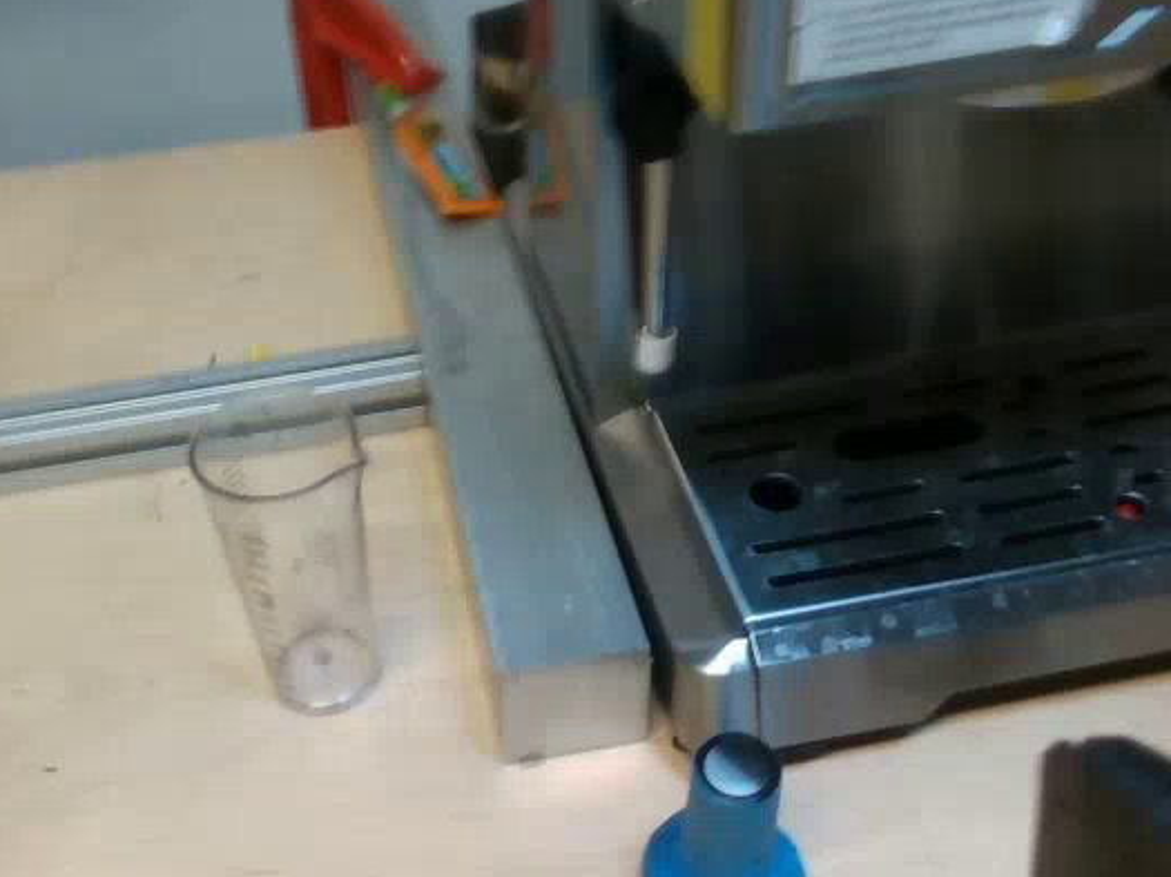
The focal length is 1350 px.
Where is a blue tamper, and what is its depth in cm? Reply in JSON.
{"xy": [726, 846], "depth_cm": 38.1}
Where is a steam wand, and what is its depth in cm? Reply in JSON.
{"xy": [654, 233], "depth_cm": 44.9}
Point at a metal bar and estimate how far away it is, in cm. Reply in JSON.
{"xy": [525, 500], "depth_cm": 48.1}
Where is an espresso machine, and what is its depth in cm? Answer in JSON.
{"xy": [993, 277], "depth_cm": 50.1}
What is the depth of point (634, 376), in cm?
49.8
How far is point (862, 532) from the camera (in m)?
0.452
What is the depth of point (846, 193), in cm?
46.4
